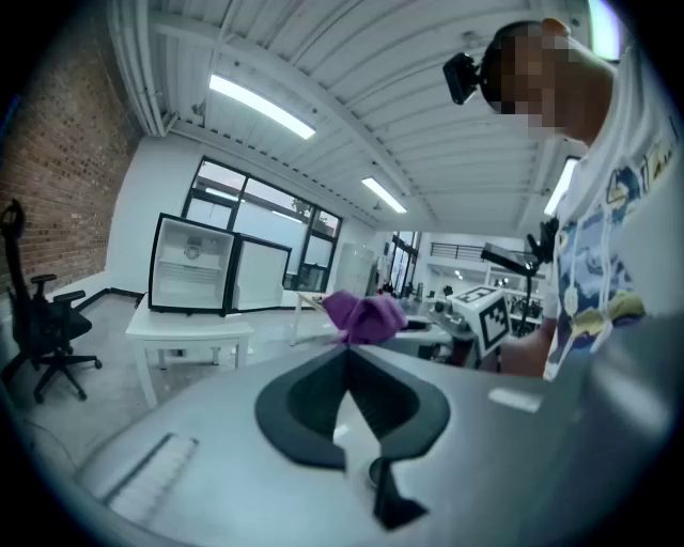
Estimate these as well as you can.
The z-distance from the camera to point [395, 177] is 80.8 in.
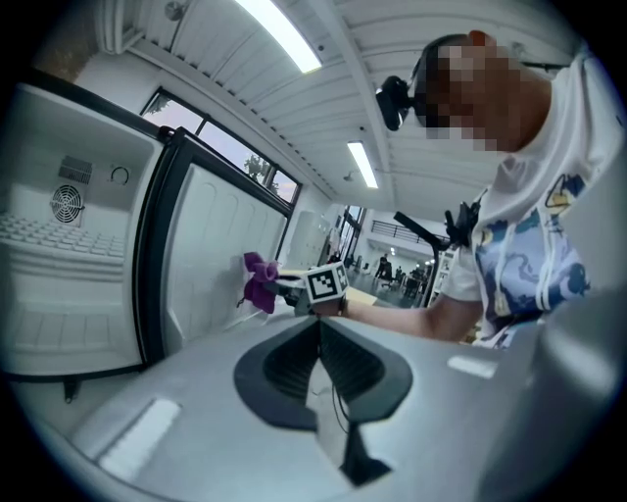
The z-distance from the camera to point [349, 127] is 65.5 in.
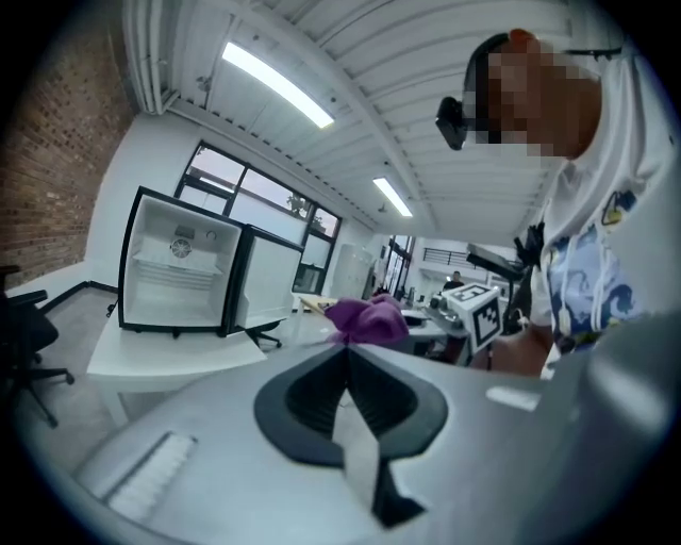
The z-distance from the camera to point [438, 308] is 9.1 in.
